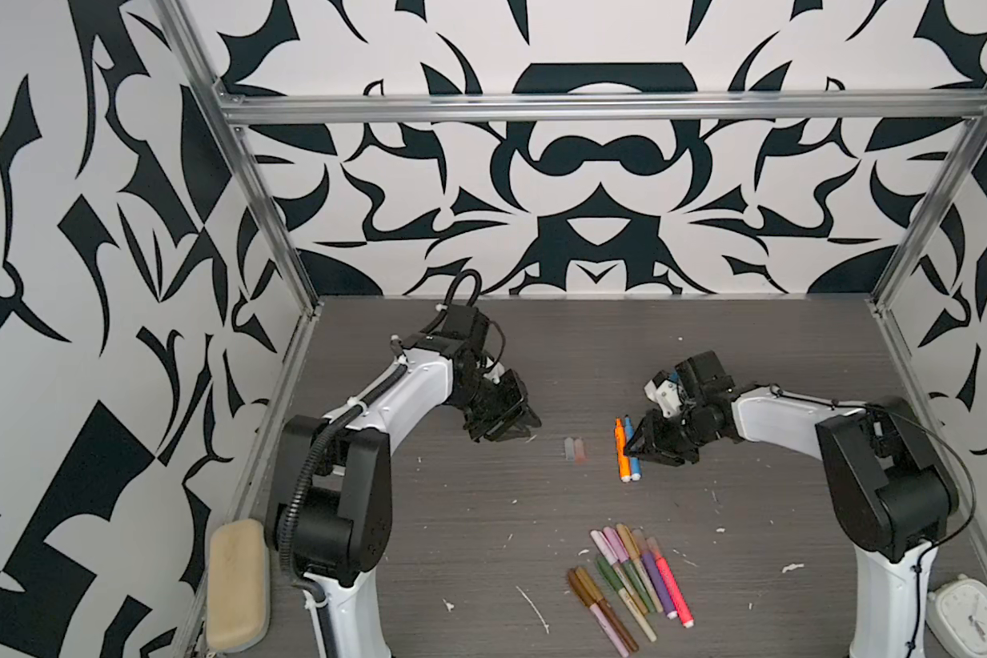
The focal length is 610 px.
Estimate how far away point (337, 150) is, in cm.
102.5
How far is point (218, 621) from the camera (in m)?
0.800
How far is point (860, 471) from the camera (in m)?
0.552
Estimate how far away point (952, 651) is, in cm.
79.9
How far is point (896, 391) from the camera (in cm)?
111.5
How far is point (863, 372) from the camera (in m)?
1.130
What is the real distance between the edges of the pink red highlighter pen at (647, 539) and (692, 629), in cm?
13.4
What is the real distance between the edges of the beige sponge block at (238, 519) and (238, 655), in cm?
18.3
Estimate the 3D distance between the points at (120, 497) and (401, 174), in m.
0.638
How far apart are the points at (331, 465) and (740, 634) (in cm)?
59.5
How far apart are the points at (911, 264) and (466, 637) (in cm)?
103.7
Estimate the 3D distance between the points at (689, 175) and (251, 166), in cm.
75.0
